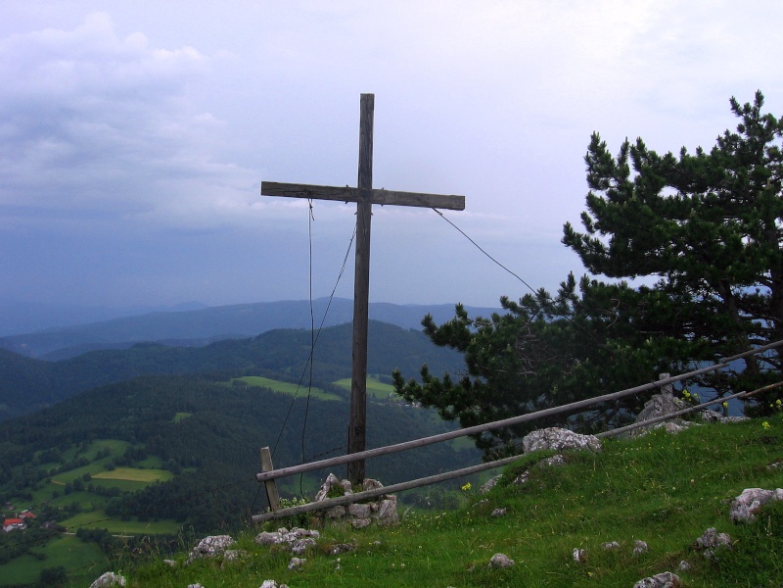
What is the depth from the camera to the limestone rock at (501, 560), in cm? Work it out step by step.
Edge pixels: (489, 563), (514, 561)
Physical size across the view ≈ 25.8 cm
Size in pixels = sqrt((514 - 489)^2 + (563 - 561)^2) = 25 px
Focal length ≈ 600 px
Depth = focal length * physical size / size in pixels = 600 * 25.8 / 25 = 619.2 cm
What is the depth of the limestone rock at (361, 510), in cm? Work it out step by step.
Edge pixels: (348, 511), (371, 511)
Physical size across the view ≈ 35.0 cm
Size in pixels = 371 - 348 = 23 px
Depth = focal length * physical size / size in pixels = 600 * 35.0 / 23 = 913.0 cm
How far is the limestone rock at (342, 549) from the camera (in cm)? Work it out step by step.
Edge pixels: (329, 552), (355, 545)
Physical size across the view ≈ 33.5 cm
Size in pixels = sqrt((355 - 329)^2 + (552 - 545)^2) = 27 px
Depth = focal length * physical size / size in pixels = 600 * 33.5 / 27 = 744.4 cm
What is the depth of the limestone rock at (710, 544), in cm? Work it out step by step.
Edge pixels: (727, 533), (704, 556)
Physical size across the view ≈ 29.5 cm
Size in pixels = sqrt((727 - 704)^2 + (556 - 533)^2) = 33 px
Depth = focal length * physical size / size in pixels = 600 * 29.5 / 33 = 536.4 cm
